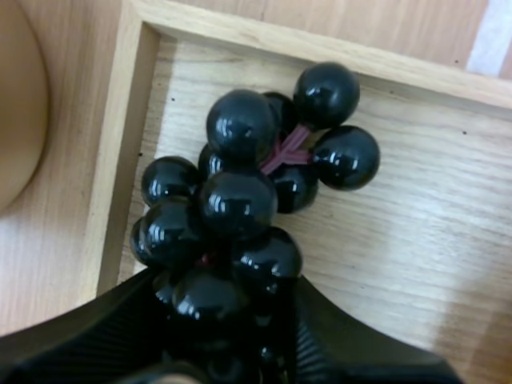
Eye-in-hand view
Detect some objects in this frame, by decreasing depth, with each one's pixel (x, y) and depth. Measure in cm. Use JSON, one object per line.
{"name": "wooden tray", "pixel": [421, 254], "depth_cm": 12.0}
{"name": "beige round bowl", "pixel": [23, 81], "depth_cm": 11.8}

